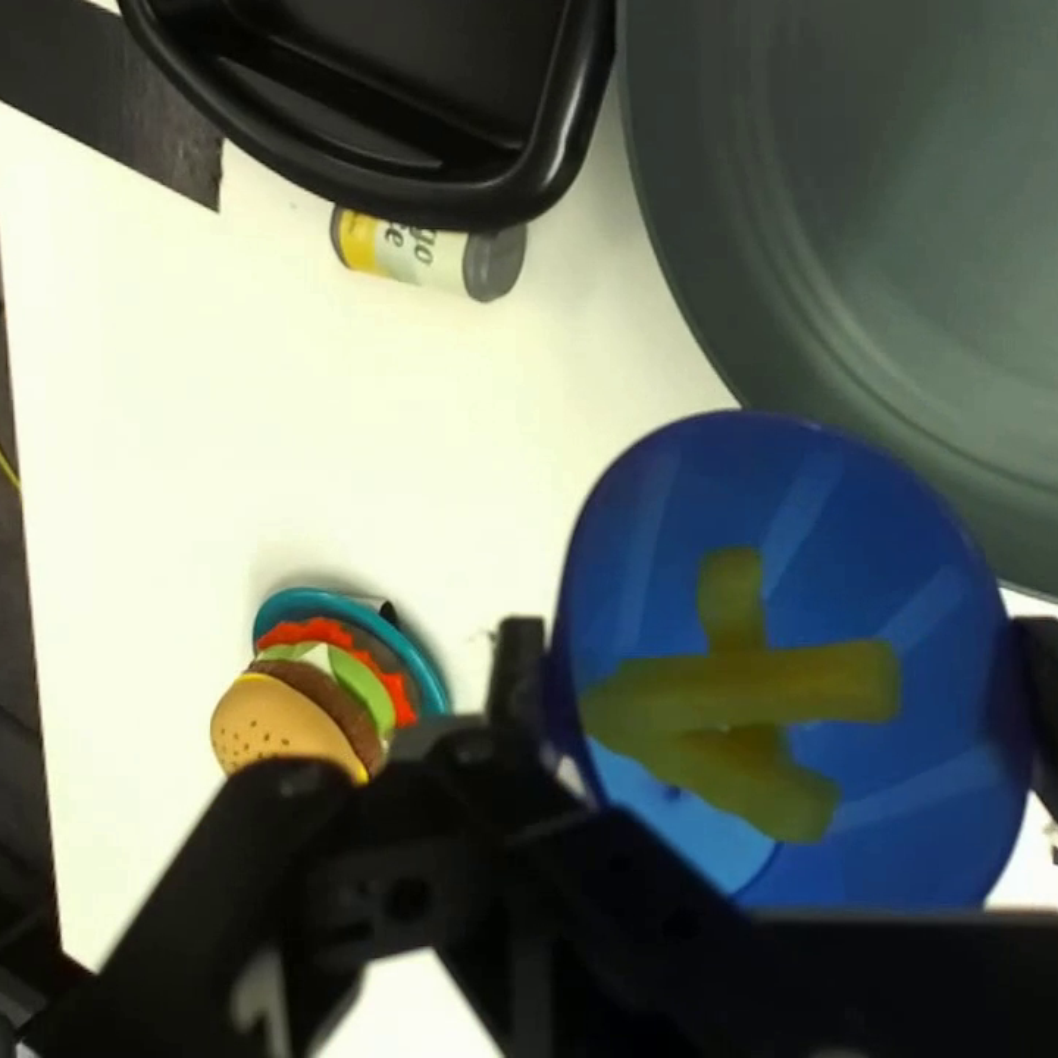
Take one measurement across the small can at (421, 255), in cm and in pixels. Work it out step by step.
Actual span ≈ 5.6 cm
Edge pixels: (334, 247), (521, 265)
Apparent span = √((521 − 334)² + (265 − 247)²) = 188 px
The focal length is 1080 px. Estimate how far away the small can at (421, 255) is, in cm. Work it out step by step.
Distance = focal length × actual span / apparent span = 1080 × 5.6 / 188 = 32.2 cm
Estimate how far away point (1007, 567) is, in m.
0.263
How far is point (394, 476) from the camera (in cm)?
39.2
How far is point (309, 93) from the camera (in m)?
0.307
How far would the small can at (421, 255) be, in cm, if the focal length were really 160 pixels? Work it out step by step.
Distance = focal length × actual span / apparent span = 160 × 5.6 / 188 = 4.8 cm
